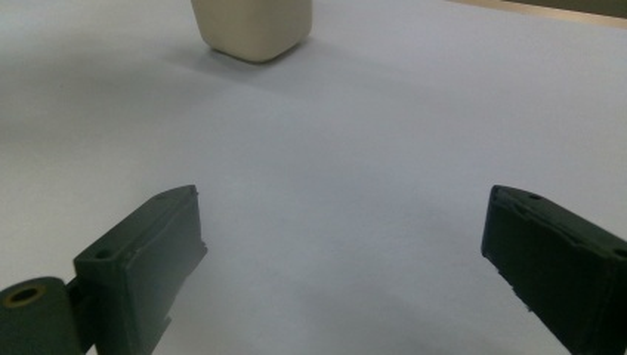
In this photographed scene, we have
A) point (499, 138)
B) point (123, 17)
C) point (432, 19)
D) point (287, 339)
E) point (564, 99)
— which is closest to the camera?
point (287, 339)

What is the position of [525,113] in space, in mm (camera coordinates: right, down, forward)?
(142, -43, 212)

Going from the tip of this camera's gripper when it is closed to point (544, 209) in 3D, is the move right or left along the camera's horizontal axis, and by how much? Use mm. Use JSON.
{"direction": "right", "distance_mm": 47}

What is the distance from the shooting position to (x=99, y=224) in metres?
0.158

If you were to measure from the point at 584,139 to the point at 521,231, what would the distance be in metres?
0.165

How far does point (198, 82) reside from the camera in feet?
0.816

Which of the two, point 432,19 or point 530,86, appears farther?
point 432,19

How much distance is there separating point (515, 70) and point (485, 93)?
0.158 feet

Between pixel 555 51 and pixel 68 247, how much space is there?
0.370 meters

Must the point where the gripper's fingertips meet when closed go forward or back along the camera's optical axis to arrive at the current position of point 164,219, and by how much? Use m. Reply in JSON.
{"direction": "back", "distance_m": 0.038}

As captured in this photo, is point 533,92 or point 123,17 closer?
point 533,92

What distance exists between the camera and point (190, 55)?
0.280 meters

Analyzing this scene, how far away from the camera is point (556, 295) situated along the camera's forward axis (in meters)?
0.070

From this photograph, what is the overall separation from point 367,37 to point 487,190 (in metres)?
0.192

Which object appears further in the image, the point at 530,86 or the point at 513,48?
the point at 513,48

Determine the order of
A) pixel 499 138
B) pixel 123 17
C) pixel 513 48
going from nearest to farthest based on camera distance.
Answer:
pixel 499 138 < pixel 513 48 < pixel 123 17

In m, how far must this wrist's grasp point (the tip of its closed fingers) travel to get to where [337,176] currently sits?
0.064

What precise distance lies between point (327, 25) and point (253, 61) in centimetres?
9.9

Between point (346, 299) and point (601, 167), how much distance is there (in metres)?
0.163

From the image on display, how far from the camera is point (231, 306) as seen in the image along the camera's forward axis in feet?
0.423

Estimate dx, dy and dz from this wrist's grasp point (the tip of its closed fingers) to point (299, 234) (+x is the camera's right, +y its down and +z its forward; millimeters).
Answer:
(-15, 20, 39)

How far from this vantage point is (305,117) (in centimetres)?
21.4

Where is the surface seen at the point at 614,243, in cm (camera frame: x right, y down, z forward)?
(5.9, 1.3, 6.2)

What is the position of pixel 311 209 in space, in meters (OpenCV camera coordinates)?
(-0.001, 0.016, 0.161)

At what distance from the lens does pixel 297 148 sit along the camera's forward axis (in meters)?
0.193

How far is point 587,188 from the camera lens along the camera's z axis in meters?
0.166

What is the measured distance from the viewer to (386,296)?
130mm
